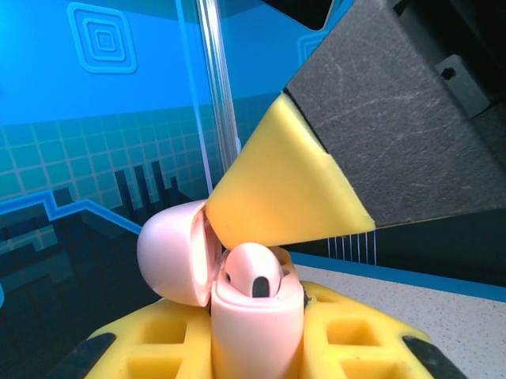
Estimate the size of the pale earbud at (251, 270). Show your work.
Real size ~ 1.2 cm
Edge pixels: (224, 270), (281, 270)
Size in the image = 281 - 224 = 57 px
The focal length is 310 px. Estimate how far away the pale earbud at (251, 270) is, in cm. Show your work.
Distance from the camera = focal length * real size / size in the image = 310 * 1.2 / 57 = 6.5 cm
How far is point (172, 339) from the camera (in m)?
0.07
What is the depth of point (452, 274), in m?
0.61
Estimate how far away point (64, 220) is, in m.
0.52
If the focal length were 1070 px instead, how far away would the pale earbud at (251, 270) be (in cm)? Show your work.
Distance from the camera = focal length * real size / size in the image = 1070 * 1.2 / 57 = 22.5 cm
